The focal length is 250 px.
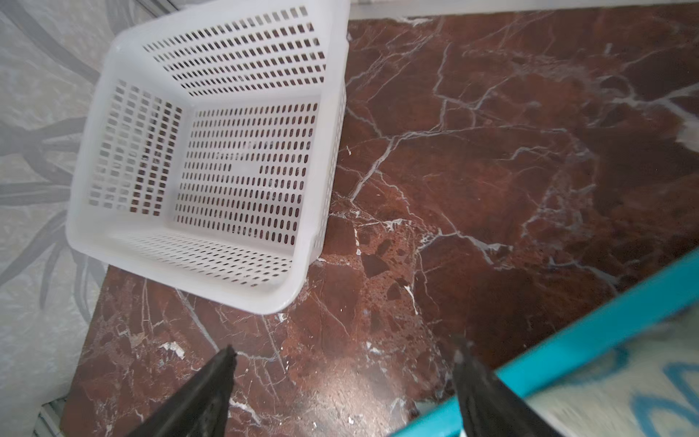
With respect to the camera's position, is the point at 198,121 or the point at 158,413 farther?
the point at 198,121

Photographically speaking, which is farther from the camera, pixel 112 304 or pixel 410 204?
pixel 112 304

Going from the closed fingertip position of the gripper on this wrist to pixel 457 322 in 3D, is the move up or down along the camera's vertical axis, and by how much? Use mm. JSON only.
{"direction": "down", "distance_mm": 38}

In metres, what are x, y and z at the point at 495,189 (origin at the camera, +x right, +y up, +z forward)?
(0.144, 0.027, 0.229)

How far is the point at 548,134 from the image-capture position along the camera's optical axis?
219mm

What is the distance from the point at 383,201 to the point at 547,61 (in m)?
0.191

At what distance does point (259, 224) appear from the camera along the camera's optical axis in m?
0.323

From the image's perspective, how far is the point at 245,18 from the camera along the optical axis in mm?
248

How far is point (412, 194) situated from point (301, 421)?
0.260 meters

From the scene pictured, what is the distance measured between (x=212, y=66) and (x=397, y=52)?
0.234 metres

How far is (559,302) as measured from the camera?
0.201m

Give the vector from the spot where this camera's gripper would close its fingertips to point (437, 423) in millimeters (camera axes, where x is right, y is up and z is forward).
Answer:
(54, -53, 39)

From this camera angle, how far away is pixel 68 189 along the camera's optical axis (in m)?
0.421

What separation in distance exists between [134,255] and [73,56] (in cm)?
36.8

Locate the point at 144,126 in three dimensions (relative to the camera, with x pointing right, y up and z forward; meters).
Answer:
(-0.284, 0.127, 0.357)

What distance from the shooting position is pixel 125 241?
303 millimetres

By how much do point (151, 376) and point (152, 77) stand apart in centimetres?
40.9

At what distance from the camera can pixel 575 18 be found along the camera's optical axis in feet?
0.734

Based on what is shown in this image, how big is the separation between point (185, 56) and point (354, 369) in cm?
40.5

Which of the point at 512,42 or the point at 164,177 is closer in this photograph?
the point at 512,42

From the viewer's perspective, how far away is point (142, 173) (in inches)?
14.45

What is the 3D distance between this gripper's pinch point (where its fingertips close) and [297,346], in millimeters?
213

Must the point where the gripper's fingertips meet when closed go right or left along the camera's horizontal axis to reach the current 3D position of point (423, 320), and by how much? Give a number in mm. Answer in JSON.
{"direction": "right", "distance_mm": 81}

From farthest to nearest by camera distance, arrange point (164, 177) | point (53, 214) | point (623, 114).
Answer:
1. point (53, 214)
2. point (164, 177)
3. point (623, 114)

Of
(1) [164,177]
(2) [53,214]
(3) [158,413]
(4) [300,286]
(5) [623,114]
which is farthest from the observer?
(2) [53,214]

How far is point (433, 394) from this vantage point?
226 millimetres

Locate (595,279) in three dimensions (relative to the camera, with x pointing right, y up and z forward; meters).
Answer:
(0.202, -0.044, 0.195)
